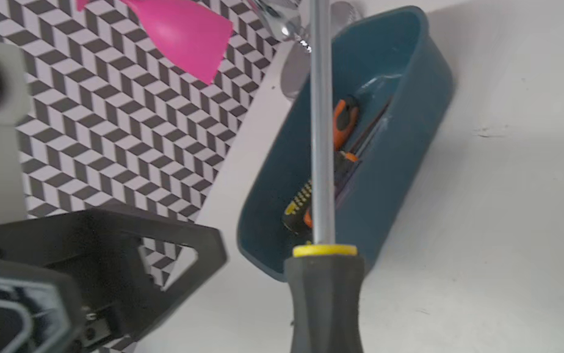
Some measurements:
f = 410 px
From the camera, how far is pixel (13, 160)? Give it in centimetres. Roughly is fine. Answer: 19 cm
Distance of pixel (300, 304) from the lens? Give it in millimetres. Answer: 80 mm
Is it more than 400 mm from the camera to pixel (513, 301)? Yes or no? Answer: No
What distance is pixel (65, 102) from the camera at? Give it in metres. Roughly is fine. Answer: 0.59 m
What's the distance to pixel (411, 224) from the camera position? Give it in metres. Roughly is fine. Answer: 0.31 m
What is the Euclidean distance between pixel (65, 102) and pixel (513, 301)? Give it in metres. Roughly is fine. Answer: 0.59 m
